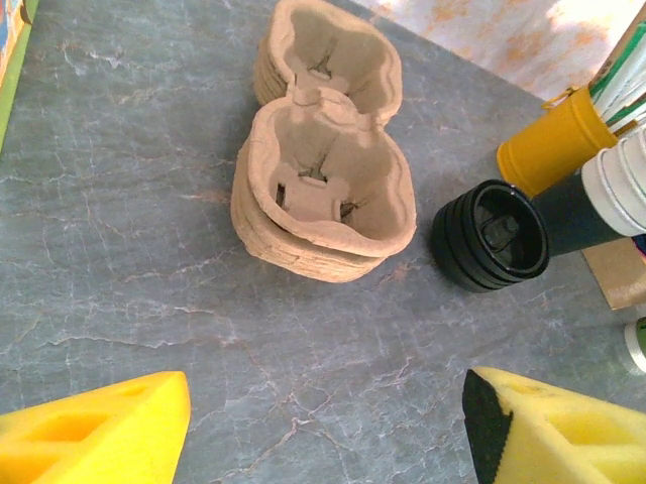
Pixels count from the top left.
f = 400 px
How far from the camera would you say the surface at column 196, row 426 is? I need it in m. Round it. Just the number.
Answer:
0.22
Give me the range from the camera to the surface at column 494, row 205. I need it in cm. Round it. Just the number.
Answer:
36
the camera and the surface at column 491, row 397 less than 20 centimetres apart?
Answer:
yes
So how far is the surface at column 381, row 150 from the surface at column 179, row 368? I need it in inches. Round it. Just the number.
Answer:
7
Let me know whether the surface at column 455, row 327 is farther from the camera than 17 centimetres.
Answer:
yes
